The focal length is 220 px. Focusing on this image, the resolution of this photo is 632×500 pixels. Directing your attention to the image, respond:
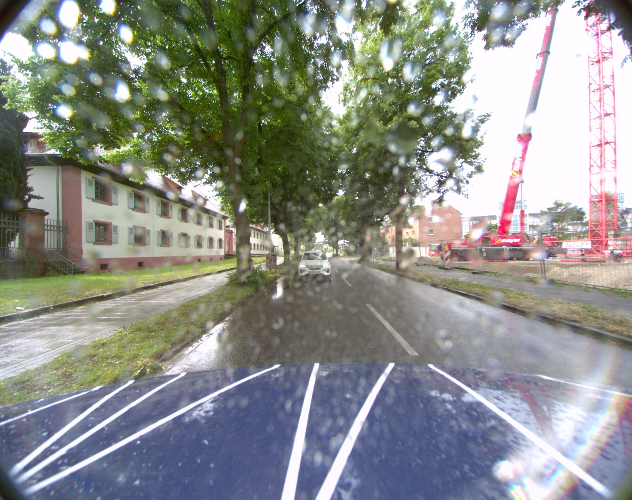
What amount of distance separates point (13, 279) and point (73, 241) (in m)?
3.49

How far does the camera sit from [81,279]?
11.3 metres

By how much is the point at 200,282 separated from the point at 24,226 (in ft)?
33.5

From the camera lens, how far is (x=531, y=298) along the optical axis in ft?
22.0

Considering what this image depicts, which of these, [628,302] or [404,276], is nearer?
[628,302]

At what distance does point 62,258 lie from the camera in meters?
13.7

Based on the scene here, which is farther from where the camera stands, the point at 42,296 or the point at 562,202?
the point at 562,202

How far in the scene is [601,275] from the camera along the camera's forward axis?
16575 mm

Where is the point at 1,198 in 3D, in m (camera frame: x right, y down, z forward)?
(-15.01, -2.55, 10.54)

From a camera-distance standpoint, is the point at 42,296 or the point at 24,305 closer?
the point at 24,305

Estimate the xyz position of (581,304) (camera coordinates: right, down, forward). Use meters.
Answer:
(7.26, 1.43, 6.09)

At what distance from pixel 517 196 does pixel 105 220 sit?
45.5m

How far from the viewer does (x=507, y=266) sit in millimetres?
24590

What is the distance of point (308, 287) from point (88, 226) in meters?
16.0

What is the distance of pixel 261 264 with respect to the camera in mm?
24325

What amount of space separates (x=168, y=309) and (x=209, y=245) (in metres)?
27.6

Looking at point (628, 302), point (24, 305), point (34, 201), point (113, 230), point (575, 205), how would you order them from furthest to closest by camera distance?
point (575, 205), point (113, 230), point (34, 201), point (628, 302), point (24, 305)

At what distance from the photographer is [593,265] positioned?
73.9ft

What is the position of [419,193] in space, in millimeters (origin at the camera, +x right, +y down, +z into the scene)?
(7836, -4463, 16993)

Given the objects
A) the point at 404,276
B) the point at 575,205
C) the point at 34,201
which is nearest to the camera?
the point at 404,276

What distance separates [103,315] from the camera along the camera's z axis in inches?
215

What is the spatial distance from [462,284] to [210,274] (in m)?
13.3

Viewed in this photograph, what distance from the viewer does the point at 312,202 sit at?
30.5 meters
